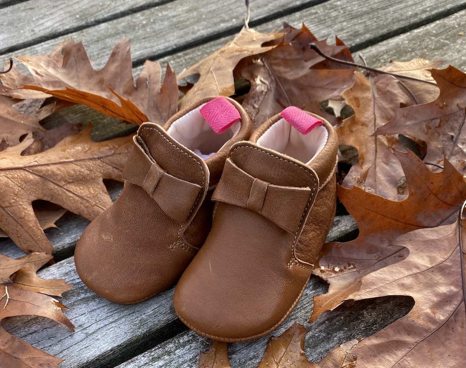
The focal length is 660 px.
> what depth is the baby shoe seen at column 263, row 229 at
Reply in plain English.
Roughly 11.4 in.
> What's the depth of the leather bow seen at column 265, row 197 in this frame? Reply in plain English.
It's 11.3 in away.
> I'd like the distance from the camera to the pink heel pull loop seen at column 220, row 114. Reply in plain English.
About 12.3 in.
